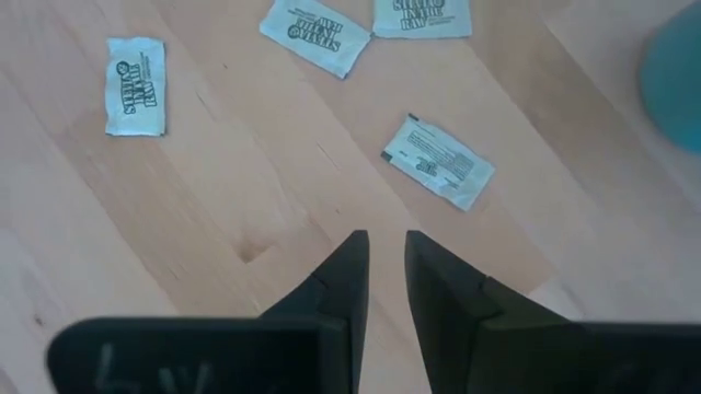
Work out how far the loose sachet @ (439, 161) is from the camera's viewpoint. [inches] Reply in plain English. Looking through the camera, the loose sachet @ (439, 161) is about 8.3 inches away.
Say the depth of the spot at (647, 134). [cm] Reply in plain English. In this image, the depth of the spot at (647, 134) is roughly 21.8 centimetres.
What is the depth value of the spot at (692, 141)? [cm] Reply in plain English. The spot at (692, 141) appears at a camera distance of 20.8 centimetres.
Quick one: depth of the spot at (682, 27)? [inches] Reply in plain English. The depth of the spot at (682, 27) is 7.7 inches.
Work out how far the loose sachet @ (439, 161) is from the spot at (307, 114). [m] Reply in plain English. A string stretched from the loose sachet @ (439, 161) to the spot at (307, 114) would measure 0.084 metres.
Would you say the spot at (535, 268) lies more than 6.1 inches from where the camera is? yep
